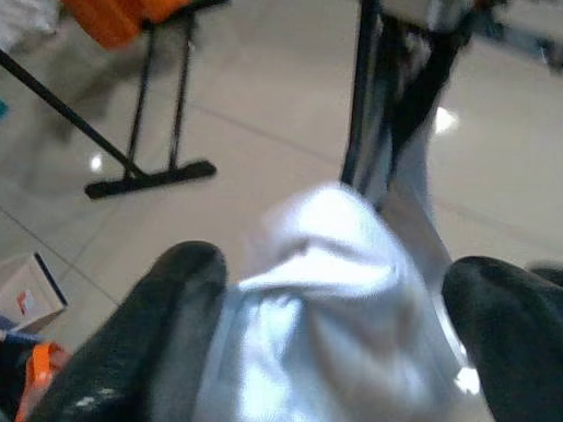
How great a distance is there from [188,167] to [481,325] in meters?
1.095

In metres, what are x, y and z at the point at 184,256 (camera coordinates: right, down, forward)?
(-0.020, 0.009, 0.092)

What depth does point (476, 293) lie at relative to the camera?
0.088m

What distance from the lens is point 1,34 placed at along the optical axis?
966 millimetres

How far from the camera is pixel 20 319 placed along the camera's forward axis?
114.8cm

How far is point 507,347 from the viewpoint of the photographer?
0.249 ft

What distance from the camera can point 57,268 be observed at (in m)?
1.193

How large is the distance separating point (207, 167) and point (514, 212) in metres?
0.708

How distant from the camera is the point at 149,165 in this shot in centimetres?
122.3

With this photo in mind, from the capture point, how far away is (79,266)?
117.1 centimetres

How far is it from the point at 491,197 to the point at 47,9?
1023mm

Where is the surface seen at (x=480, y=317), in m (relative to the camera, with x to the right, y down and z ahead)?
(0.039, 0.021, 0.086)

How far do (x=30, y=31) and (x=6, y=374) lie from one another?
2.431 feet

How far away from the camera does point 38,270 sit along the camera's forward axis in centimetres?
119.8

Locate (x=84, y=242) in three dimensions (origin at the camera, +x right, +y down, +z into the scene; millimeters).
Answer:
(-517, 83, 1198)

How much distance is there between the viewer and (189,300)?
0.254 ft

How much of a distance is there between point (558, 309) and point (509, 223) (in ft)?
2.987
